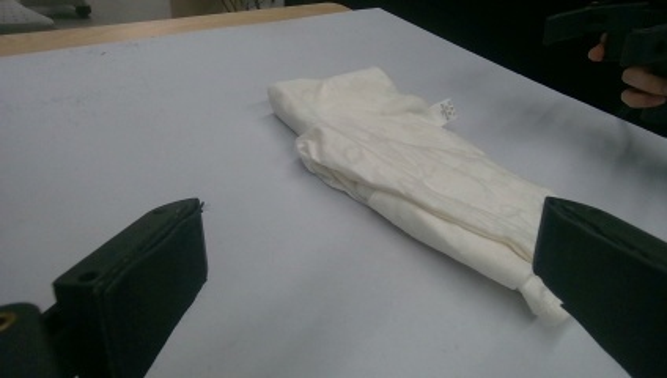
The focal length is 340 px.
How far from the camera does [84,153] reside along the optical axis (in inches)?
8.89

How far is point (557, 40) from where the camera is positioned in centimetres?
33.1

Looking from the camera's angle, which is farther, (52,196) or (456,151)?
(456,151)

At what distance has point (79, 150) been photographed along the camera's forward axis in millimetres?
227

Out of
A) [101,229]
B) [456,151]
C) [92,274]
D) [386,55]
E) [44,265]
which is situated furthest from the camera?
[386,55]

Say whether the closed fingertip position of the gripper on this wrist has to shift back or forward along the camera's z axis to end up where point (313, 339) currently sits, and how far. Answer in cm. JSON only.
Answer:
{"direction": "forward", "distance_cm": 5.2}

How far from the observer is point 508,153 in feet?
1.057

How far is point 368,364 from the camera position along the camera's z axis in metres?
0.161

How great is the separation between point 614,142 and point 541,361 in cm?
32.1

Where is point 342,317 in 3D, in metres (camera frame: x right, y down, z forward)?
(0.004, 0.066, 0.176)

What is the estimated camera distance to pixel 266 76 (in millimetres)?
347

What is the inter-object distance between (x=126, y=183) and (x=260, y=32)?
29.1cm

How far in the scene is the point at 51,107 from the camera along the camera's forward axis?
0.253 m

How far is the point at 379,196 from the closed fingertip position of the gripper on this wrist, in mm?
109

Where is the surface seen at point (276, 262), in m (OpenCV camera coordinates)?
(-0.033, 0.041, 0.193)

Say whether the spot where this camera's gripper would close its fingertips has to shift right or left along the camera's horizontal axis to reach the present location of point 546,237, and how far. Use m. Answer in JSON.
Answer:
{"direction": "right", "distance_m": 0.041}

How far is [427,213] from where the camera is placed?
8.28 inches

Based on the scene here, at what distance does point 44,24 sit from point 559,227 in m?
1.930

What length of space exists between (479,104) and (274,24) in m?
0.284

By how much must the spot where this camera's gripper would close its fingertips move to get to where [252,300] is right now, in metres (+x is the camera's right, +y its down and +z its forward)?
(-0.051, 0.049, 0.060)

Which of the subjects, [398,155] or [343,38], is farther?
[343,38]

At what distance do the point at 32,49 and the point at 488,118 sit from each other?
1.556ft

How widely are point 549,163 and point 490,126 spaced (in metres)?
0.067

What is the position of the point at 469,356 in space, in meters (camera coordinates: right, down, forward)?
(0.069, 0.085, 0.173)

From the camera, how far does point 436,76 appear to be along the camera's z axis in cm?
42.6

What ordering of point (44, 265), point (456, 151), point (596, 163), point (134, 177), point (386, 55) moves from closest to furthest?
point (44, 265) < point (134, 177) < point (456, 151) < point (596, 163) < point (386, 55)
